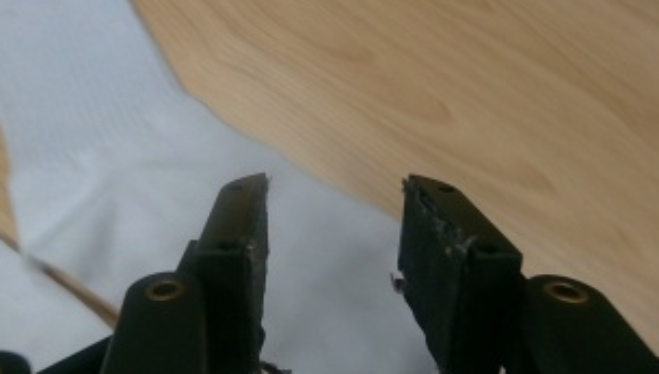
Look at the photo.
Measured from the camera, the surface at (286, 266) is 17.2 centimetres away.
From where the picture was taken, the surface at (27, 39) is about 19.5 centimetres away.
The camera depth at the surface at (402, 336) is 16.8 centimetres.
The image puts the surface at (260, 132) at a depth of 19.2 centimetres.
